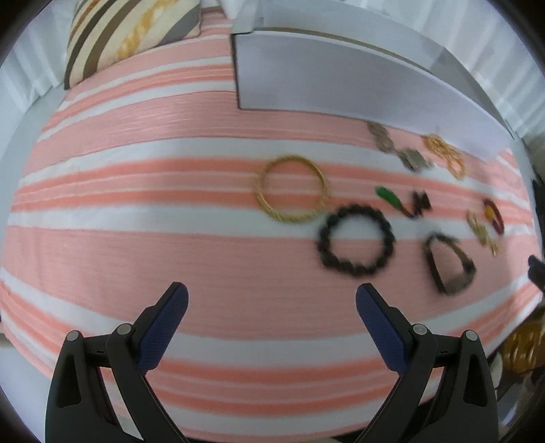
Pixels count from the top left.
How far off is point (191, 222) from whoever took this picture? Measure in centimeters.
approximately 17.3 centimeters
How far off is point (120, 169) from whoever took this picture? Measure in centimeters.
approximately 18.5 centimeters
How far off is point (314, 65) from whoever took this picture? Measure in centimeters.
approximately 15.4 centimeters
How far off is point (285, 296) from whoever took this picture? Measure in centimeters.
approximately 15.9 centimeters
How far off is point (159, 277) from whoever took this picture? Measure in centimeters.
approximately 15.7 centimeters
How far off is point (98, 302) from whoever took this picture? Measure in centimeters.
approximately 14.3 centimeters
